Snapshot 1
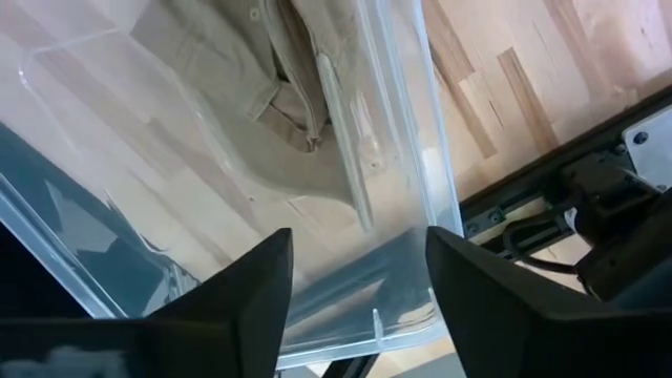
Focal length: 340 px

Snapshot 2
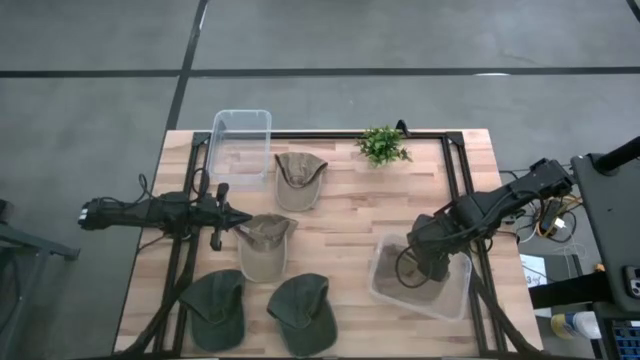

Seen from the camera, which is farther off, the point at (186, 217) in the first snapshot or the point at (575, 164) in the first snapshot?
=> The point at (186, 217) in the first snapshot
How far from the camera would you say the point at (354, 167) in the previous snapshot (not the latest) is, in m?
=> About 0.280m
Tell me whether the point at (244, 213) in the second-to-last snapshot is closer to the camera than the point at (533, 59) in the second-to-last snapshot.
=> Nope
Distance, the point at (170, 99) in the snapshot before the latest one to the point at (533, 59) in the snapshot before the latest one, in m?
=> About 0.287m
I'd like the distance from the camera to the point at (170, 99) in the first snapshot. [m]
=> About 0.283m
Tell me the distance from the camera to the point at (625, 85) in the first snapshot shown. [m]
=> About 0.257m
